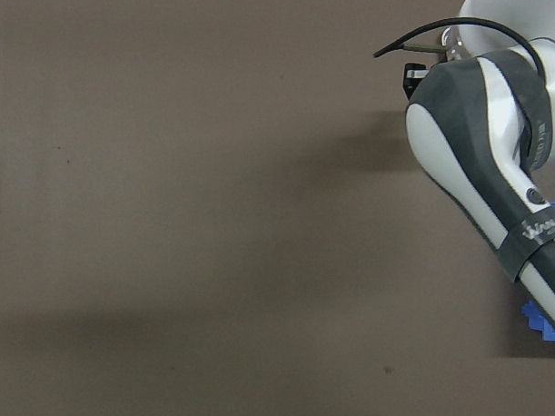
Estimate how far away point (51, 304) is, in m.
0.844
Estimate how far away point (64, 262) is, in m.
0.847
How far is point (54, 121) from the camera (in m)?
0.868
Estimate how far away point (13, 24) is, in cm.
87.6
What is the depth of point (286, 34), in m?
0.878
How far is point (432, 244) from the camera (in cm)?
84.9
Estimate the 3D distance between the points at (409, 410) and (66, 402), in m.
0.458
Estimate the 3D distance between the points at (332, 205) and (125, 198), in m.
0.284
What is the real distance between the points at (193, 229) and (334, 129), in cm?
24.0
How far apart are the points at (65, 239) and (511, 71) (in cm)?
62.1
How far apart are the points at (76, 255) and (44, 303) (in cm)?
7.7
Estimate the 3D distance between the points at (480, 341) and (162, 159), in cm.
50.0
